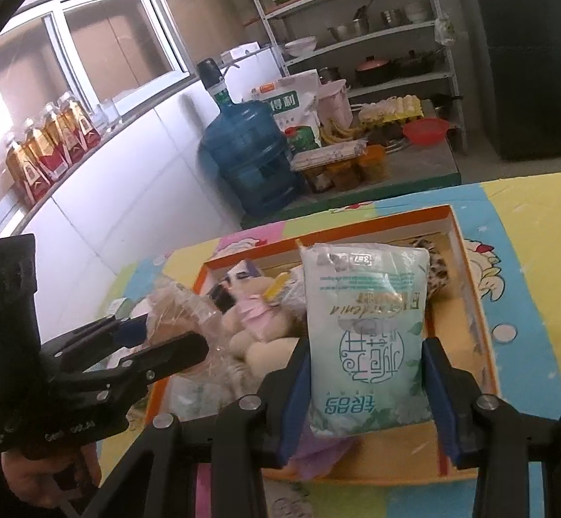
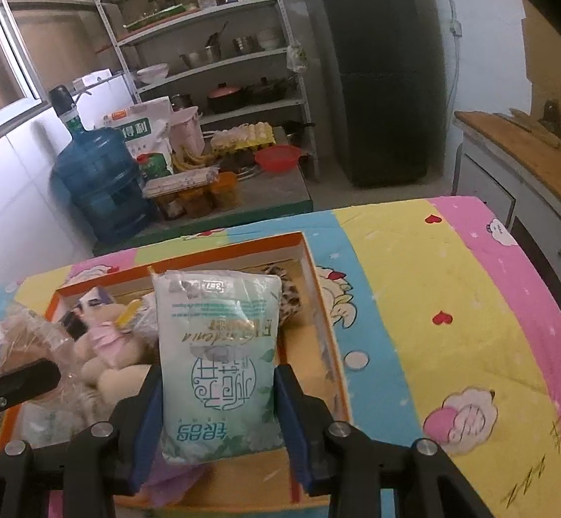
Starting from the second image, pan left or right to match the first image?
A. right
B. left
B.
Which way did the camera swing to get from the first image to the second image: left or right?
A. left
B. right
B.
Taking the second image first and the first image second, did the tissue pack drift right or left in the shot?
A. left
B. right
B.
